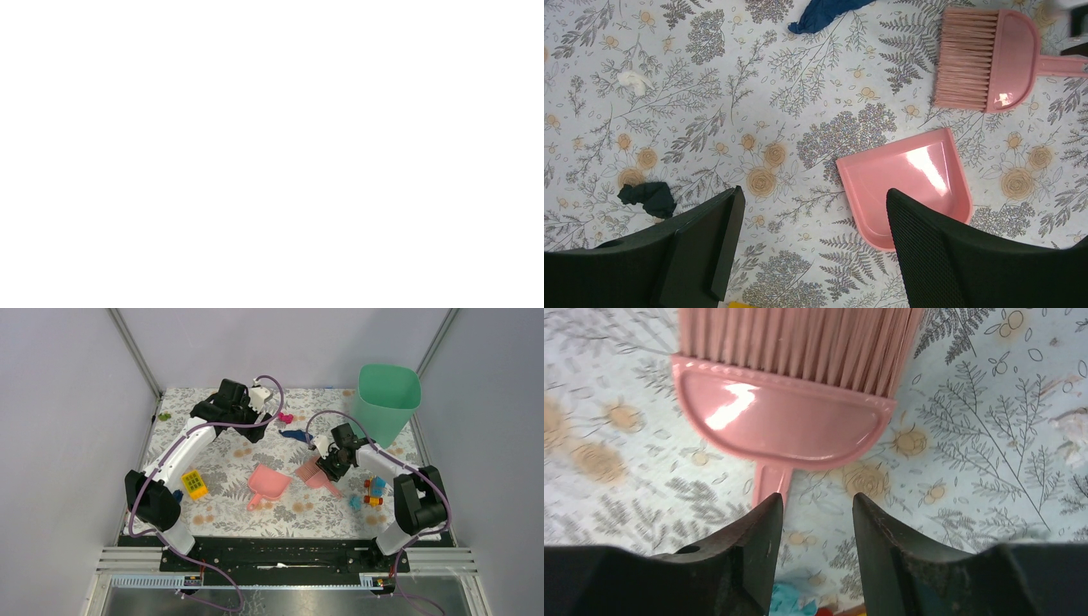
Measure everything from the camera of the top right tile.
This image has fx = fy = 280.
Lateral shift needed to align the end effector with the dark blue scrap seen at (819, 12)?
right: 0.5 cm
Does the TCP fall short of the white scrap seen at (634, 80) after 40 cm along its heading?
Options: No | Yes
No
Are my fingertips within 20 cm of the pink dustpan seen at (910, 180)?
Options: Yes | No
No
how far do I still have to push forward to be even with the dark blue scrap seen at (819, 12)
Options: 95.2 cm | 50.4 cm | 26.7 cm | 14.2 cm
26.7 cm
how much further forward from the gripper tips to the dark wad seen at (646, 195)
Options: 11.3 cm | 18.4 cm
11.3 cm
